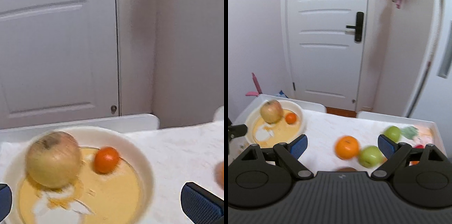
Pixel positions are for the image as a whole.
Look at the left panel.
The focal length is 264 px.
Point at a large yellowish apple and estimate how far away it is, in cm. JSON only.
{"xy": [54, 159], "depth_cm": 30.4}
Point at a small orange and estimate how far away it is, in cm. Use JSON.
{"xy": [106, 159], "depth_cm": 34.1}
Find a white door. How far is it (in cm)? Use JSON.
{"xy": [36, 5], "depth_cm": 105.4}
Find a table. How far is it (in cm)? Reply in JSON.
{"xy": [170, 160], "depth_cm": 37.2}
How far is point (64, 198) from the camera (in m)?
0.33
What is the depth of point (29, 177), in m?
0.35
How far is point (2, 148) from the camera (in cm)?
39.6
